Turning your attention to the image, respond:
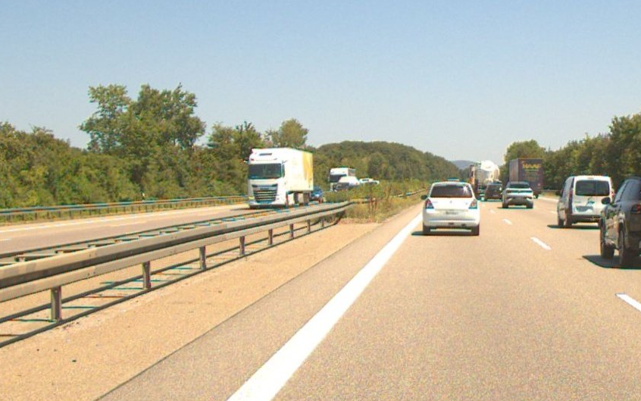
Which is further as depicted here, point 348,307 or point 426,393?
point 348,307

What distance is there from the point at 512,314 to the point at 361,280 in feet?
17.5

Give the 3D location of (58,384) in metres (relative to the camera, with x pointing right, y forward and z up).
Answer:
(-1.95, 9.62, -1.32)

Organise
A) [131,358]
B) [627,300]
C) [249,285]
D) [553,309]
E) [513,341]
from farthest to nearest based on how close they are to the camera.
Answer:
[249,285] → [627,300] → [553,309] → [513,341] → [131,358]

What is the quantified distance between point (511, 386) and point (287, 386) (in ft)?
5.56

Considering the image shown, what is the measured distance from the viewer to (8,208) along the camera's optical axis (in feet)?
233

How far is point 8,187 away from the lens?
72918 millimetres

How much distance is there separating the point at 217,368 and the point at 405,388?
1.85m

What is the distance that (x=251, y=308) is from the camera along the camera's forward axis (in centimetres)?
1492

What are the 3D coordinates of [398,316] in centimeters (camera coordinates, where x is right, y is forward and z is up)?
(90, 1419, -128)

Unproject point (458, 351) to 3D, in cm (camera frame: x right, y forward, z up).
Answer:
(126, 1109, -131)

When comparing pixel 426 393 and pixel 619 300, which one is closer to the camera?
pixel 426 393

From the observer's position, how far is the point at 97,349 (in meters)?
11.5

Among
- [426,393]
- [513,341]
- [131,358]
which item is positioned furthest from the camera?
[513,341]

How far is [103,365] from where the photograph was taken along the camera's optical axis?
10477 millimetres

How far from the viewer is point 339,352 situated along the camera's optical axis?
1124 centimetres

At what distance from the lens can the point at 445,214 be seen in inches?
1338

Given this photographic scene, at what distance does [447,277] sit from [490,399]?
1098cm

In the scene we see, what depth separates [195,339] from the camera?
1211 centimetres

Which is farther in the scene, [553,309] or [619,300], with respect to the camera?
[619,300]

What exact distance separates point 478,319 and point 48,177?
69538 mm

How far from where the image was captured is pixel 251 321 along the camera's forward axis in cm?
1360

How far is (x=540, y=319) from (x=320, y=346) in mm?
3333
